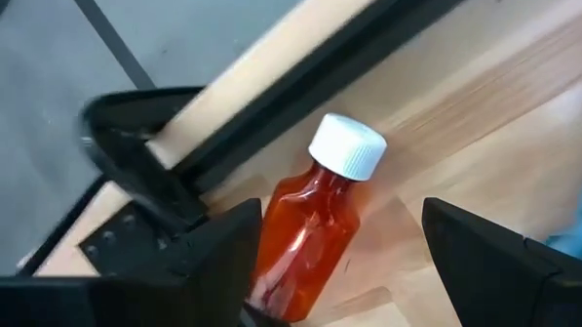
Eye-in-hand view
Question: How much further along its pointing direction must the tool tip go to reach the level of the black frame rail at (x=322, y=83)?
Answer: roughly 3.9 centimetres

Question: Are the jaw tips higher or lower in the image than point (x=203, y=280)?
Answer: higher

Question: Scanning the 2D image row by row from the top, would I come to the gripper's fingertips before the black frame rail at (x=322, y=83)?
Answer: no

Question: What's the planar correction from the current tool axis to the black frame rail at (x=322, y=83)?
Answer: left by 0.7 centimetres and up by 3.8 centimetres

